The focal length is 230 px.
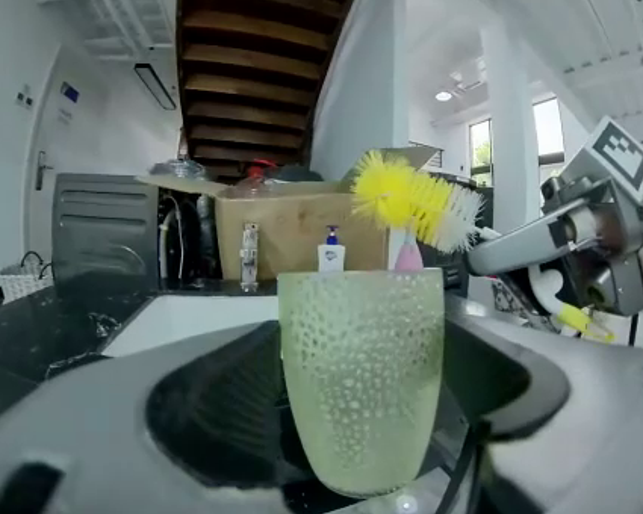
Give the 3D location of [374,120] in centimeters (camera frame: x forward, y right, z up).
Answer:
(111.4, 28.7, 77.2)

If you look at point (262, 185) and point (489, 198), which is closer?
point (262, 185)

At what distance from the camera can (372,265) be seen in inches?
30.40

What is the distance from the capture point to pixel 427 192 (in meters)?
0.17

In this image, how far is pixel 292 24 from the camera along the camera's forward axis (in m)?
1.28

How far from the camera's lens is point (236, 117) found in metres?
1.91

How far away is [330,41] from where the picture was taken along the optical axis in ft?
4.46

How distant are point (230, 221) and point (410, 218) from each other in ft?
1.89

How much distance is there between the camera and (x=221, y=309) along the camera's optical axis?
0.57 metres

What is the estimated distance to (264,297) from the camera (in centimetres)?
59.3

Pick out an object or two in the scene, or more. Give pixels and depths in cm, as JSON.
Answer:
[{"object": "dark wooden stair underside", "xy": [259, 40], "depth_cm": 132.0}]

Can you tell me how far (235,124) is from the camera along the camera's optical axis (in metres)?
2.08

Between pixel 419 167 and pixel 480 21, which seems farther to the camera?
pixel 480 21

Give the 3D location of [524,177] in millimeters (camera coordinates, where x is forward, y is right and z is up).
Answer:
(980, 1200, 428)

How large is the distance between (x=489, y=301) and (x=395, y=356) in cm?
100.2

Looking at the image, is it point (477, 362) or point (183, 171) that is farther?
point (183, 171)

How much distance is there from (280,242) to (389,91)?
967mm

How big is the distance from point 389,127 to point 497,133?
88.0cm
